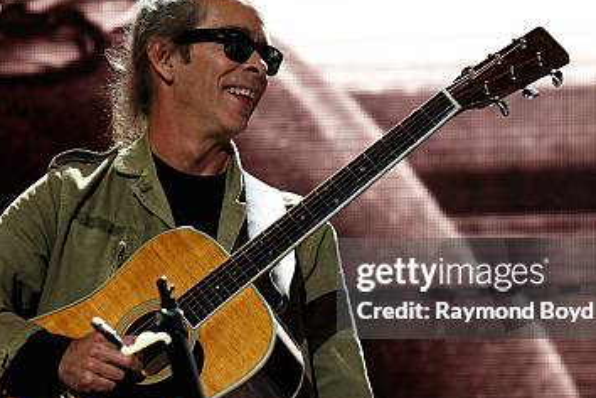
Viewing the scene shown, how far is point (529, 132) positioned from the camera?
10.1m

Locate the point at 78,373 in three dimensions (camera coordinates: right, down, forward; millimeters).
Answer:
(-514, 408, 7695)

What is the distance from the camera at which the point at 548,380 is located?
10057 millimetres

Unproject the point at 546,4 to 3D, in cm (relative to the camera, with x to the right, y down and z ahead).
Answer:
(77, -60, 1017)

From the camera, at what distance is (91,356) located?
25.0 ft

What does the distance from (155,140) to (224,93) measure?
334 mm

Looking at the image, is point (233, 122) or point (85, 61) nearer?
point (233, 122)

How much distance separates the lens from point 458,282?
10.1m

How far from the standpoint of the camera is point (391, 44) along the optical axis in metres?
10.3

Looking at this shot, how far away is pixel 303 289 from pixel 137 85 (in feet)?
3.18

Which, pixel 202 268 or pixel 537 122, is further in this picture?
pixel 537 122

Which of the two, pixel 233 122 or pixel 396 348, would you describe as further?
pixel 396 348

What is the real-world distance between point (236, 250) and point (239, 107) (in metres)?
0.55

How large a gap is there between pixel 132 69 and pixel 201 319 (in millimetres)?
1376

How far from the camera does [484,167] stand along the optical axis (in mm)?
10174

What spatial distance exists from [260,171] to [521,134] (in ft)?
2.81

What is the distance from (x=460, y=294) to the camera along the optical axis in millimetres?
10114

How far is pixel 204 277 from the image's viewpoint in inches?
318

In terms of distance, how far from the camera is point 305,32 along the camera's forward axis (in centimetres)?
1035

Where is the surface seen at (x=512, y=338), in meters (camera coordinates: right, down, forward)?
(0.66, 0.43, 10.09)

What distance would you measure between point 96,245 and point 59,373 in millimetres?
766
